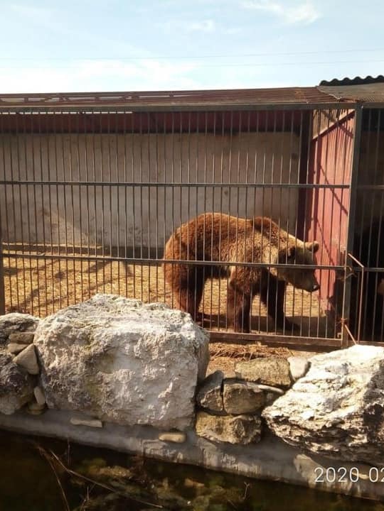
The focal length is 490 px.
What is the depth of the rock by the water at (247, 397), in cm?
368.9
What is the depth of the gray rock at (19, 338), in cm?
426.2
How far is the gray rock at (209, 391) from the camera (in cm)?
375.6
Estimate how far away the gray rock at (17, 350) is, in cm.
418.8
